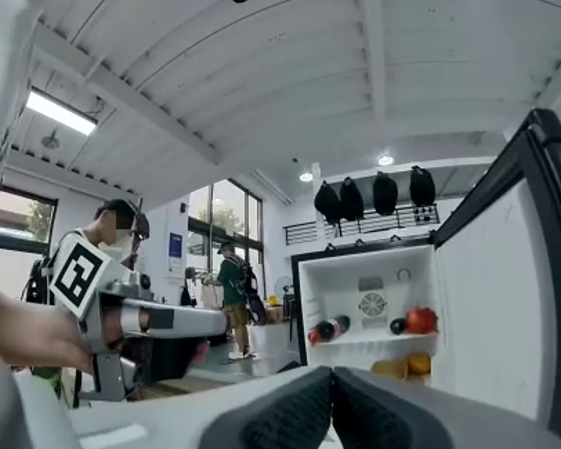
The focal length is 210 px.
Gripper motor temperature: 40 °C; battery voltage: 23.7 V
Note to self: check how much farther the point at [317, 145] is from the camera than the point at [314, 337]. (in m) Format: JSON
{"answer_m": 1.76}
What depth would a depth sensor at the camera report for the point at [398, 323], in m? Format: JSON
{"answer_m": 0.47}
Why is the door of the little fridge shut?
It isn't; the door is open.
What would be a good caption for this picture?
A robot gripper faces an open mini fridge while people stand in a bright workshop-like room.
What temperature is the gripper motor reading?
40 °C
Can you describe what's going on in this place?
This is a bright, high-ceilinged room with white walls and tall windows, seen from just behind a dark two-fingered gripper. A small fridge stands open on the right with a few items on its shelves, and black bags hang above it. On the left, a person is near a device with a black-and-white square marker, and another person stands farther back.
